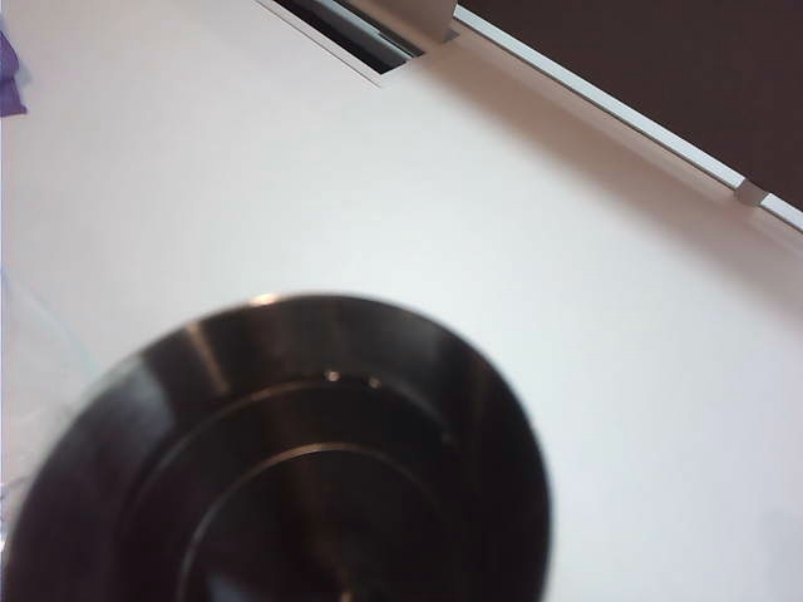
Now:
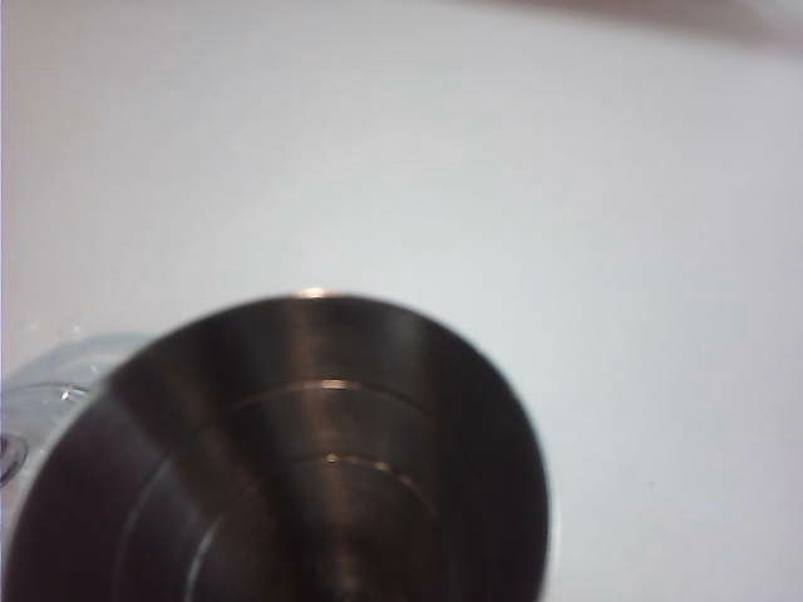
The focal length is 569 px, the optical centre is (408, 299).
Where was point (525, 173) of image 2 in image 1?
[547, 403]
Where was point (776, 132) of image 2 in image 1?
[770, 432]
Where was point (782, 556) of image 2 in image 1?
out of view
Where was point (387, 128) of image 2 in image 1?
[454, 312]
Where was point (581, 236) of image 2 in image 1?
[567, 486]
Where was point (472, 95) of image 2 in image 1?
[534, 299]
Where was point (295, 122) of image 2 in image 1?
[384, 279]
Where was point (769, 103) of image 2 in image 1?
[780, 397]
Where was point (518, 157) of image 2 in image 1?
[548, 383]
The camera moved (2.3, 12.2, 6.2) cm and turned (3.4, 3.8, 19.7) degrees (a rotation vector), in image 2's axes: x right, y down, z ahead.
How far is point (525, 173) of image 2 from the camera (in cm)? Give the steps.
Same point in image 1: (547, 403)
Lens distortion: small
Corrected for the turn = (547, 403) rotated by (-3.4, -3.8, -19.7) degrees = (542, 389)
Parallax in y = 389 - 173 = 216 px
Pixels from centre = 389 - 299 = 90 px
Depth = (focal length * move down - pixels from centre * move ahead) / parallax = (569 * 12.2 - 90 * 6.2) / 216 = (6941.8 - 558) / 216 = 6383.8 / 216 = 29.6 cm
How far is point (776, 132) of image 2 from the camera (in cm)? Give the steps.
Same point in image 1: (770, 432)
Lens distortion: small
Corrected for the turn = (770, 432) rotated by (-3.4, -3.8, -19.7) degrees = (751, 341)
Parallax in y = 341 - 132 = 209 px
Pixels from centre = 341 - 299 = 42 px
Depth = (focal length * move down - pixels from centre * move ahead) / parallax = (569 * 12.2 - 42 * 6.2) / 209 = (6941.8 - 260.4) / 209 = 6681.4 / 209 = 32.0 cm
